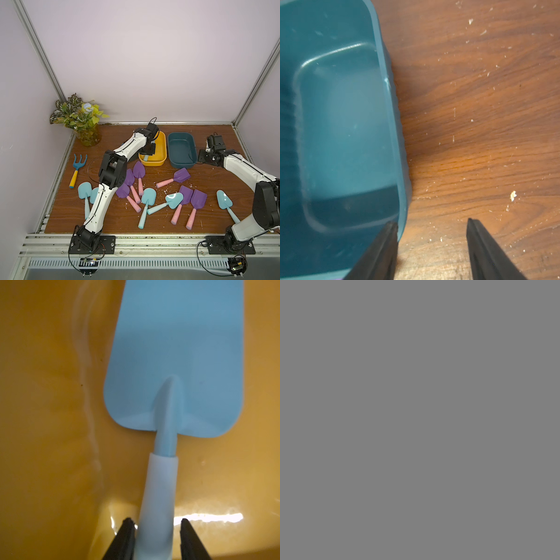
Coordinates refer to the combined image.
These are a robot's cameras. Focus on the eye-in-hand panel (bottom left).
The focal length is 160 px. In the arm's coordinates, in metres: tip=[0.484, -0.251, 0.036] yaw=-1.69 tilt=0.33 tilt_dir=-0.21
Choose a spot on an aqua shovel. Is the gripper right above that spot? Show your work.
Aqua shovel: at (175, 360)
Spot straight below the gripper: (154, 519)
Gap right in the picture ≈ 0.012 m
Gap up in the picture ≈ 0.087 m
Picture right, in the arm's axes = (cos(yaw), sin(yaw)) = (cos(-1.69), sin(-1.69)) = (-0.119, -0.993)
Picture up, in the arm's axes = (-sin(yaw), cos(yaw)) = (0.993, -0.119)
Move = gap right * picture right + gap up * picture up = 0.012 * (-0.119, -0.993) + 0.087 * (0.993, -0.119) = (0.085, -0.022) m
Target = tip + move = (0.484, -0.251) + (0.085, -0.022) = (0.569, -0.273) m
Distance to move = sqrt(0.085^2 + (-0.022)^2) = 0.088 m
Lined up (within 0.02 m)? 0.088 >= 0.02, so no
